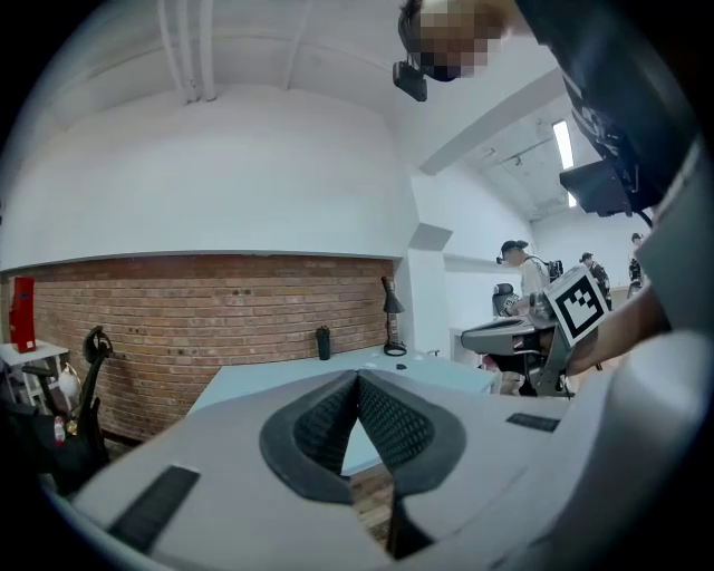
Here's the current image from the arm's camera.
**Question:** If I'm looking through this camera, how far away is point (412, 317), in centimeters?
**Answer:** 116.1

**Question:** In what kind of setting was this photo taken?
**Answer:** An indoor workspace

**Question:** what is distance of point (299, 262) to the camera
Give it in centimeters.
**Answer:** 104.7

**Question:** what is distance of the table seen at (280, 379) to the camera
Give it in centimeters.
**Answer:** 71.0

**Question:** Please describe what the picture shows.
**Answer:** A wide-angle view past a gripper's dark jaws shows a pale blue table with a lamp and a dark cylindrical container in front of a partly brick wall, with a person close by at the upper right and other people in the background.

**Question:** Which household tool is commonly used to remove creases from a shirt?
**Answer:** A clothes iron

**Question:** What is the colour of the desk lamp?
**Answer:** Black

